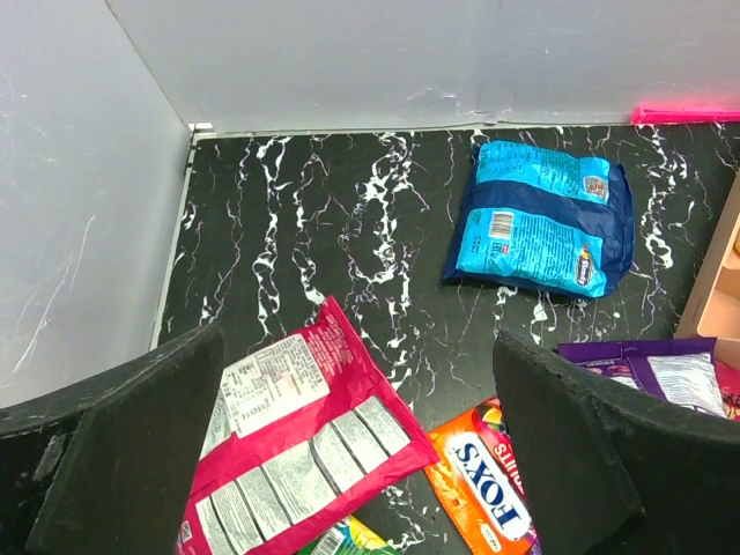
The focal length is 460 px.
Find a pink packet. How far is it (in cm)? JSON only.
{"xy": [312, 433], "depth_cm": 41.3}
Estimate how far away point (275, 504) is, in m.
0.392
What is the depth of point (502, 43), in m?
0.504
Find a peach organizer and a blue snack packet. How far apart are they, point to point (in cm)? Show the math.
Peach organizer: pixel (712, 306), depth ≈ 45.9 cm
Blue snack packet: pixel (546, 224), depth ≈ 47.4 cm
Offset in the image plane ≈ 18.7 cm
Depth offset = 47.4 - 45.9 = 1.5 cm
Distance = √(offset in the image plane² + depth offset²) = √(18.7² + 1.5²) = 18.8 cm
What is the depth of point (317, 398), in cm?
42.2
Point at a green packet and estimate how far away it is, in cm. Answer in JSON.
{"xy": [348, 538], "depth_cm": 40.2}
